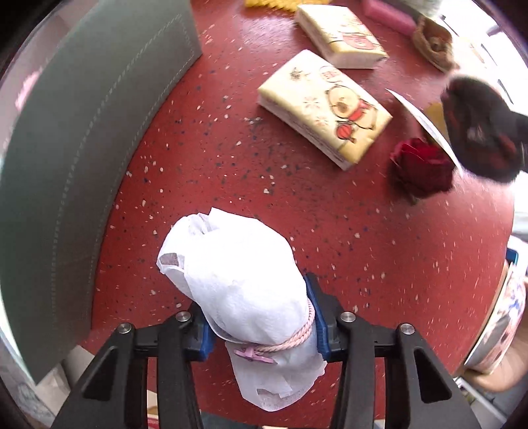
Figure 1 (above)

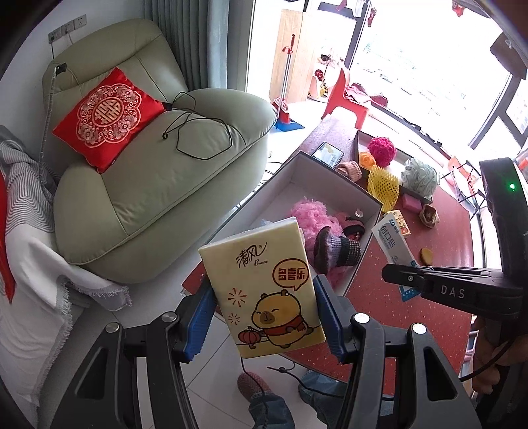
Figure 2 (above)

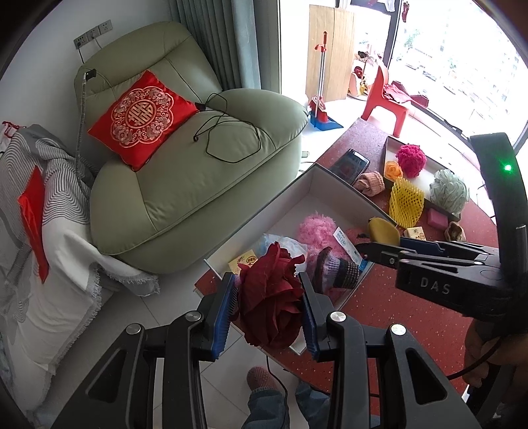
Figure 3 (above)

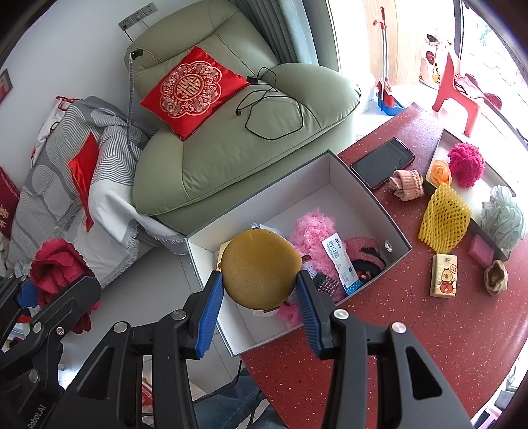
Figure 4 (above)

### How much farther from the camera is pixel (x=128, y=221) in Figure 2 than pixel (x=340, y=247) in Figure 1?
0.367 metres

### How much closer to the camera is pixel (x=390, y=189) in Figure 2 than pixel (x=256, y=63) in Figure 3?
0.365 metres

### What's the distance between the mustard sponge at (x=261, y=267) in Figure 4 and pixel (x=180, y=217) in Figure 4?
approximately 0.708 metres

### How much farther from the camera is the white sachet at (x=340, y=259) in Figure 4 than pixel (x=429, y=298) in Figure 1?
0.115 metres

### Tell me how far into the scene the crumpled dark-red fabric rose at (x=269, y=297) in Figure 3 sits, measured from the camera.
approximately 0.092 metres

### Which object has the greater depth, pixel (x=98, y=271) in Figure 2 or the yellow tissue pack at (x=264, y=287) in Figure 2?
pixel (x=98, y=271) in Figure 2

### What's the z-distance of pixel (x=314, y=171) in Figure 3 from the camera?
approximately 0.406 metres

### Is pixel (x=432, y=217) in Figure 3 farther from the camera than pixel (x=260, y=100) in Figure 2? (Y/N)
N

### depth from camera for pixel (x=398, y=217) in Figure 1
approximately 0.142 metres

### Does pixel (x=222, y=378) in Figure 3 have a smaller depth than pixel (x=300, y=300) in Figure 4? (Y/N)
N

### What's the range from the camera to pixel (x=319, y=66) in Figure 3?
approximately 1.017 metres

